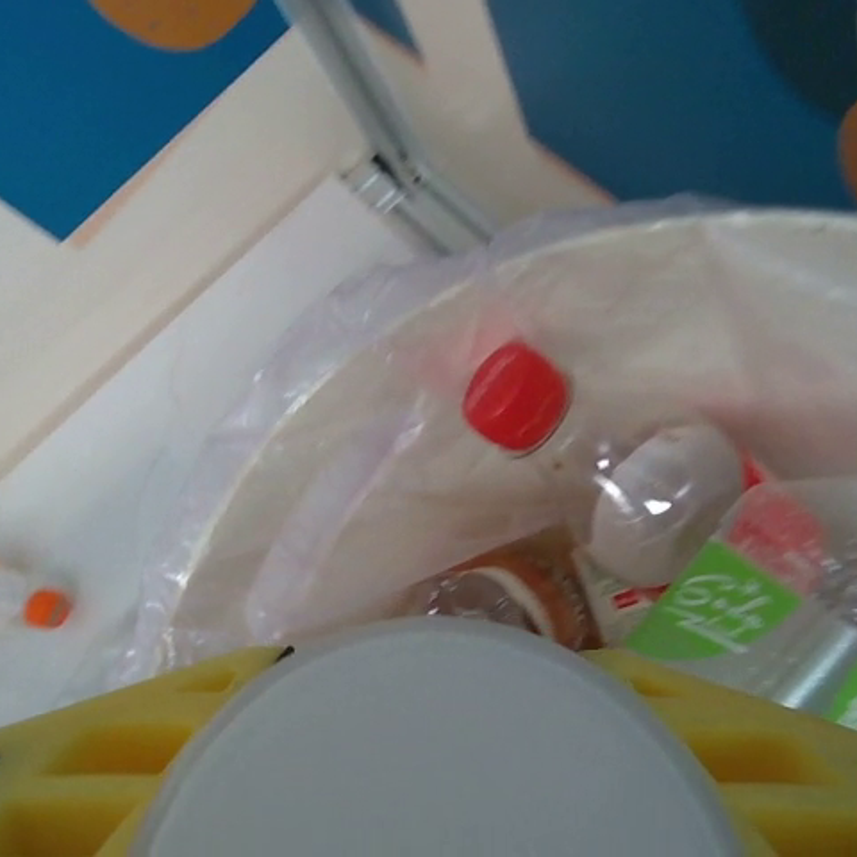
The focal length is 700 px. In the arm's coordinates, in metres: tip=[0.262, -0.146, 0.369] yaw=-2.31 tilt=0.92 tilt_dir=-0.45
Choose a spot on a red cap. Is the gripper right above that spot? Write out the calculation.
Red cap: at (516, 400)
Going straight down, the gripper lands at: (646, 715)
Offset right in the image: about -0.007 m
Offset up in the image: about 0.082 m
Image right, in the arm's axes = (cos(yaw), sin(yaw)) = (cos(-2.31), sin(-2.31)) = (-0.674, -0.739)
Image up, in the arm's axes = (-sin(yaw), cos(yaw)) = (0.739, -0.674)
Move = offset right * image right + offset up * image up = -0.007 * (-0.674, -0.739) + 0.082 * (0.739, -0.674) = (0.065, -0.050) m
New position = tip + move = (0.262, -0.146) + (0.065, -0.050) = (0.327, -0.196) m
Length of the move = sqrt(0.065^2 + (-0.050)^2) = 0.082 m
Lined up (within 0.02 m)? 0.082 >= 0.02, so no
